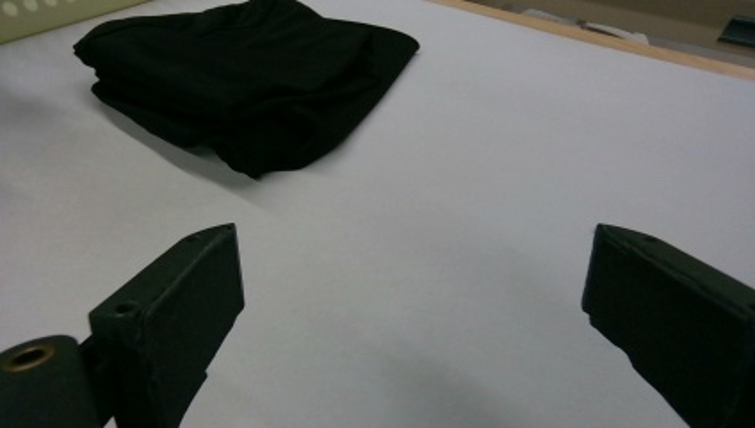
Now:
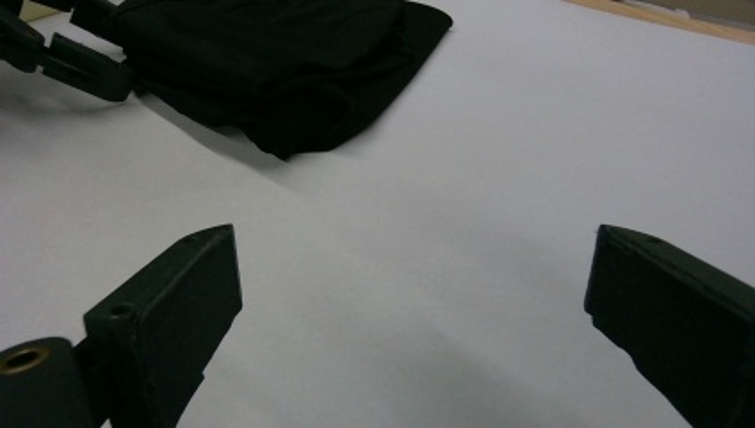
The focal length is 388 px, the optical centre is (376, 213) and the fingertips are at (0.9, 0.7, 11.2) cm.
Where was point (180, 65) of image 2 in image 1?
[152, 87]
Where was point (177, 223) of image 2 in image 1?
[148, 242]
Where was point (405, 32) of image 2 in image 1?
[373, 56]
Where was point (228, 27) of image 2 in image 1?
[200, 51]
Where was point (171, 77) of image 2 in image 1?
[143, 99]
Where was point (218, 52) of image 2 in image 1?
[189, 75]
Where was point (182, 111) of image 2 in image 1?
[155, 132]
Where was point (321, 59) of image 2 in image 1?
[291, 82]
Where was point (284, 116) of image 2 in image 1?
[254, 137]
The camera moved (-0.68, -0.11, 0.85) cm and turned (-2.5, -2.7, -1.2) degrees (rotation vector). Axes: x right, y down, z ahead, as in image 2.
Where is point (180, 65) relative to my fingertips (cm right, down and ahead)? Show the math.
In image 1: (152, 87)
Lens distortion: small
Corrected for the turn = (152, 87) rotated by (2.5, 2.7, 1.2) degrees = (175, 67)
Parallax in x = 175 - 180 = -5 px, too small to triangulate
Estimated depth ≈ 20.1 cm
Right of the camera = (x - centre x) · depth / focal length = (180 - 376) · 20.1 / 388 = -10.2 cm
Down from the camera = (y - centre y) · depth / focal length = (65 - 213) · 20.1 / 388 = -7.7 cm
From the fingertips = (right, down, depth) - fingertips = (-10.2, -7.7, 20.1) - (0.9, 0.7, 11.2) = (-11.1, -8.4, 8.9) cm
Between the fingers? no
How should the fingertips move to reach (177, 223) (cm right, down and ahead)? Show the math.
In image 1: (148, 242)
Lens distortion: small
Corrected for the turn = (148, 242) rotated by (2.5, 2.7, 1.2) degrees = (172, 220)
Parallax in x = 172 - 177 = -5 px, too small to triangulate
Estimated depth ≈ 17.3 cm
Right of the camera = (x - centre x) · depth / focal length = (177 - 376) · 17.3 / 388 = -8.9 cm
Down from the camera = (y - centre y) · depth / focal length = (223 - 213) · 17.3 / 388 = 0.4 cm
From the fingertips = (right, down, depth) - fingertips = (-8.9, 0.4, 17.3) - (0.9, 0.7, 11.2) = (-9.8, -0.3, 6.1) cm
Between the fingers? no
